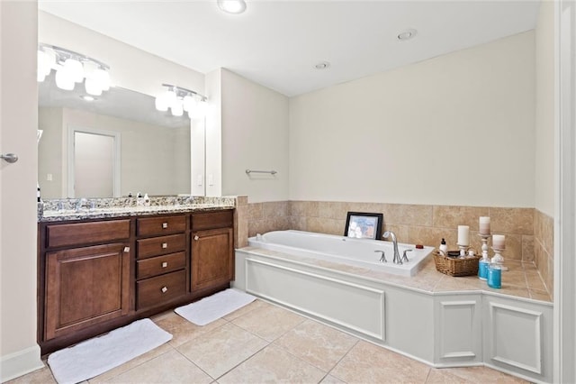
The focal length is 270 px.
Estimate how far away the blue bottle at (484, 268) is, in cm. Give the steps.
Opposite edges: (484, 259), (481, 279)
Real span ≈ 14.7 cm
Span in pixels = √((484 − 481)² + (279 − 259)²) = 20 px
Depth = focal length × real span / span in pixels = 270 × 14.7 / 20 = 198.4 cm
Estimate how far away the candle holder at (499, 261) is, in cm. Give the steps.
Opposite edges: (500, 249), (504, 271)
Real span ≈ 16.0 cm
Span in pixels = √((504 − 500)² + (271 − 249)²) = 22 px
Depth = focal length × real span / span in pixels = 270 × 16.0 / 22 = 196.4 cm
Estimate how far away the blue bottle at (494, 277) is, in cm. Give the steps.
Opposite edges: (494, 264), (494, 288)
Real span ≈ 16.0 cm
Span in pixels = 288 − 264 = 24 px
Depth = focal length × real span / span in pixels = 270 × 16.0 / 24 = 180.0 cm
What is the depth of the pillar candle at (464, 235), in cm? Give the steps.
Opposite edges: (463, 225), (463, 246)
Real span ≈ 17.2 cm
Span in pixels = 246 − 225 = 21 px
Depth = focal length × real span / span in pixels = 270 × 17.2 / 21 = 221.1 cm
